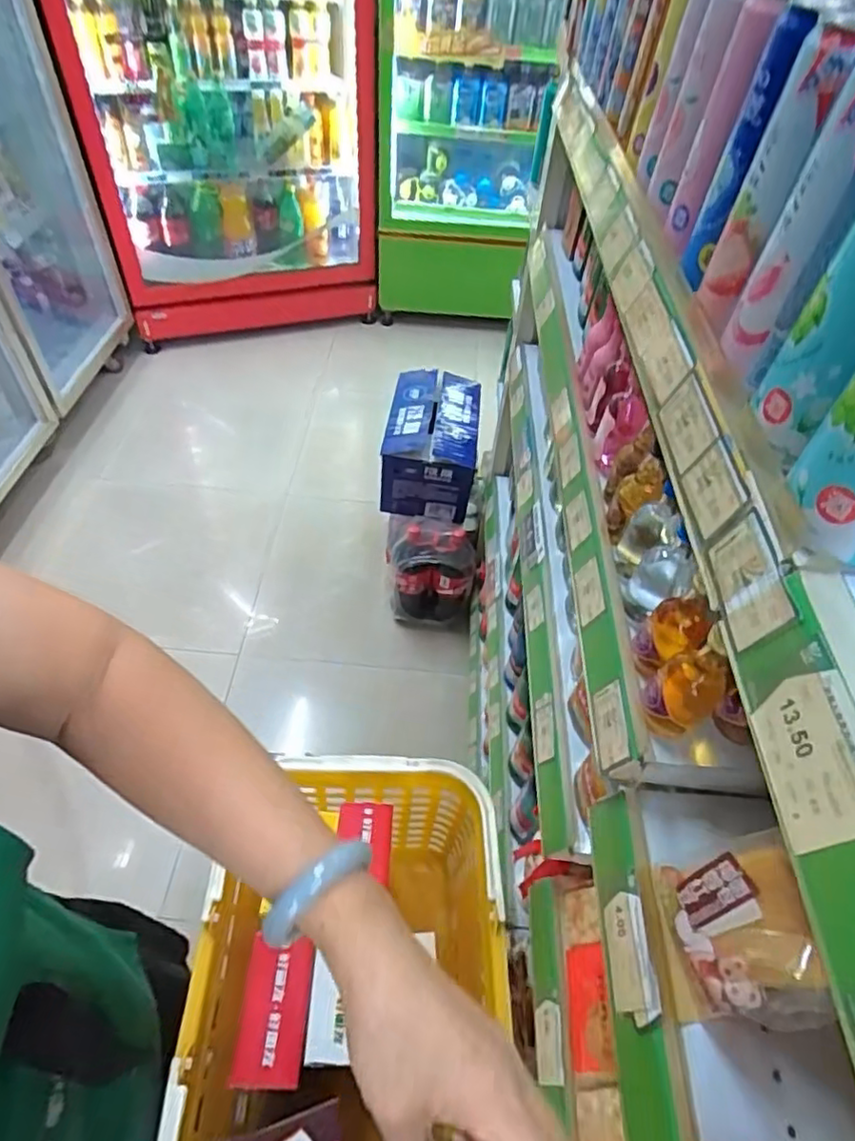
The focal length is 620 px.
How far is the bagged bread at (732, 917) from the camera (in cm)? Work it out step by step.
Edge pixels: (746, 836), (794, 1030)
Physical size ≈ 11.2 cm
Size in the image = √((794 - 746)² + (1030 - 836)²) = 200 px
Distance = focal length × physical size / size in the image = 620 × 11.2 / 200 = 34.7 cm
